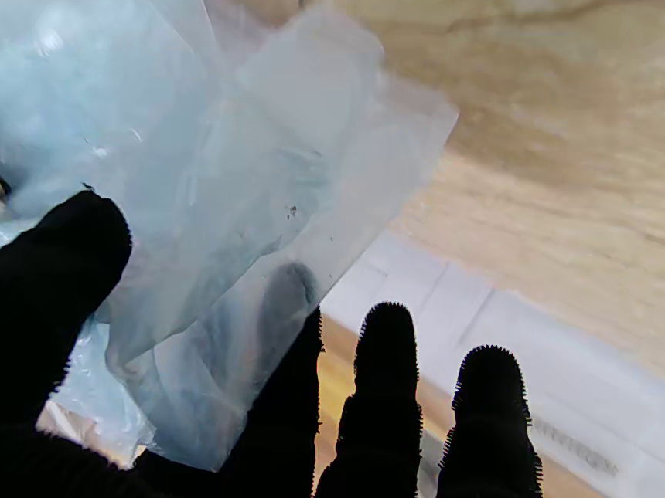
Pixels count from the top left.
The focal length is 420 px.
For the spot at (x=577, y=411) and the spot at (x=521, y=255), how much farther from the camera is the first? Roughly is fine.
=> 0.08 metres
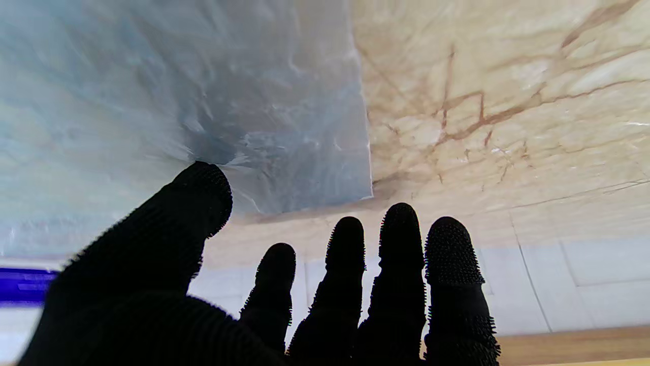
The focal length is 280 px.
For the spot at (x=582, y=113) and the spot at (x=114, y=65), how much farther from the camera is the first? Roughly is fine.
=> 0.03 metres
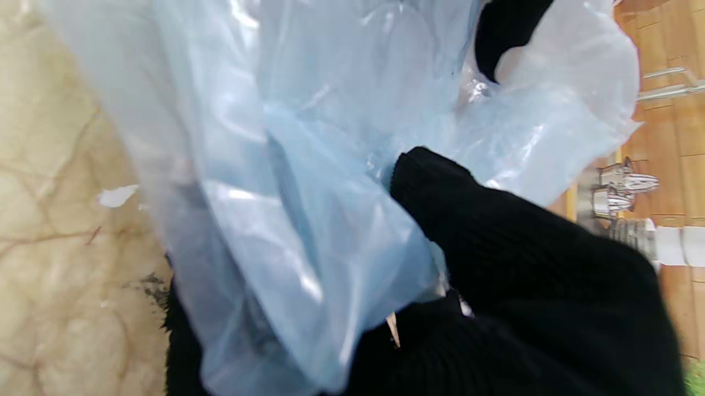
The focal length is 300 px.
For the spot at (x=630, y=27) and the spot at (x=113, y=324), how much farther from the camera is the first? Roughly is fine.
=> 0.35 metres
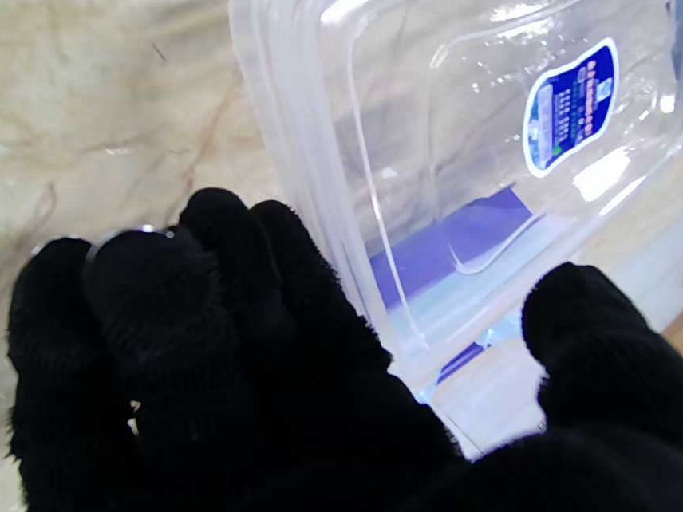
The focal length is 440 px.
For the spot at (x=455, y=391) and the spot at (x=4, y=120), how much farther from the camera is the first? Roughly is fine.
=> 0.47 metres
